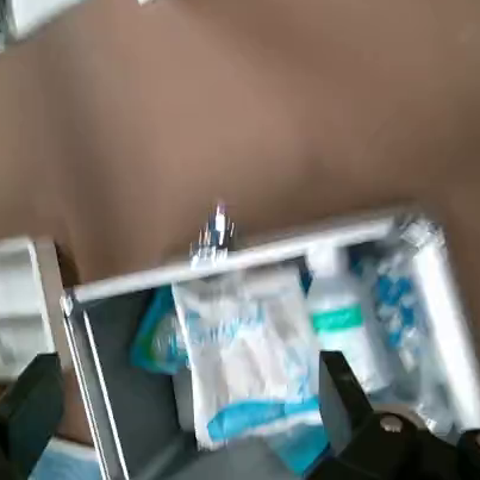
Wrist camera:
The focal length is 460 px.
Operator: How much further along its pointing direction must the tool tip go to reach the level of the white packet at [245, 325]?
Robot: 14.9 cm from the fingertips.
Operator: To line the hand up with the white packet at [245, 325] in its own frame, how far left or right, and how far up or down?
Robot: Aligning the claw with the white packet at [245, 325] in the tool frame takes 2.6 cm to the right and 5.0 cm down.
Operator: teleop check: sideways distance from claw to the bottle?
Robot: Approximately 8.7 cm to the right.
